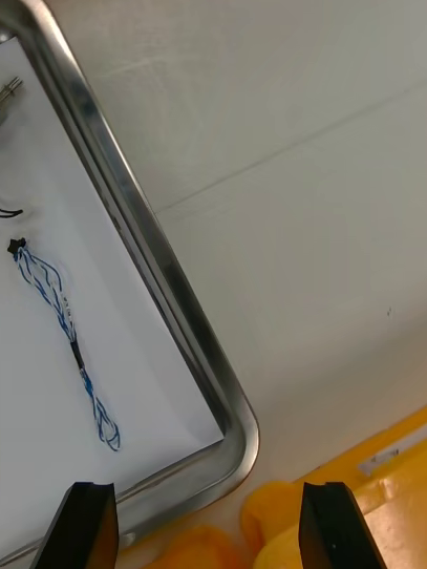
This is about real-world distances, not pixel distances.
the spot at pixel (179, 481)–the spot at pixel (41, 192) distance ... 0.21 m
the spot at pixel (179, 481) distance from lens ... 0.27 m
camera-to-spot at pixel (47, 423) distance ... 0.27 m
